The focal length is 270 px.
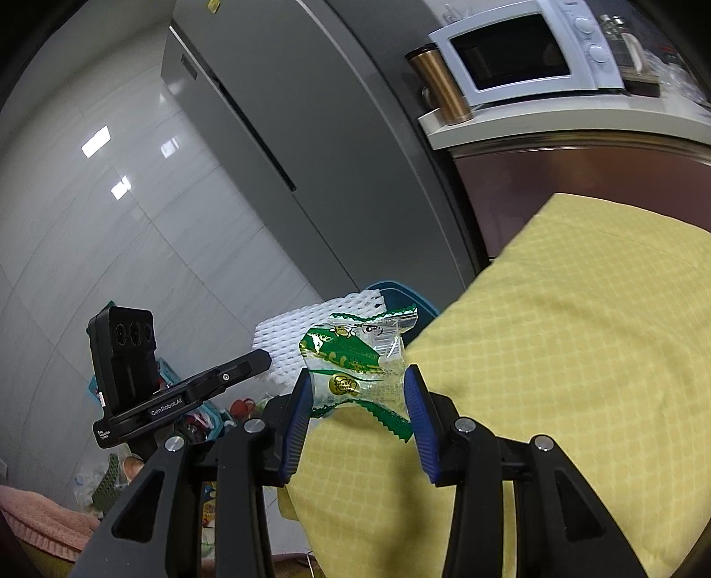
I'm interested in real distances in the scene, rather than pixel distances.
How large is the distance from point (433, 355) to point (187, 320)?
1242 millimetres

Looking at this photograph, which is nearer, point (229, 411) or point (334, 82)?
point (334, 82)

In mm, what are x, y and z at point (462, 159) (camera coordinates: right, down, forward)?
(237, -333, 516)

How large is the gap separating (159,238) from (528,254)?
1315 mm

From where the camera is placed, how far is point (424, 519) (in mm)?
126

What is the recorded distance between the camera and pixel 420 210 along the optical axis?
1.982ft

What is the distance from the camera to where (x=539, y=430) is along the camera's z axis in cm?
12.8

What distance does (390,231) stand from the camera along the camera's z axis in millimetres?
734

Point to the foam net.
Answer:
[289,339]

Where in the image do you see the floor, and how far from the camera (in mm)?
[229,326], 1247 mm

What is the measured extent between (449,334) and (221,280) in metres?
1.215

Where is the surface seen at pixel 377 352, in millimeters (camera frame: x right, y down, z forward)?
(10, 22, 134)

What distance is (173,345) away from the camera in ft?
3.534

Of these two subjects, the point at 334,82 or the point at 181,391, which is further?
the point at 334,82

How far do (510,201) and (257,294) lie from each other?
3.857ft

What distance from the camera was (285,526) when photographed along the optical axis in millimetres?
923

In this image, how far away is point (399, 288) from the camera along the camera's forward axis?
16.30 inches

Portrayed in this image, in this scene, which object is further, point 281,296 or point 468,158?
point 281,296

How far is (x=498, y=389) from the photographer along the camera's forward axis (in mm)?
165
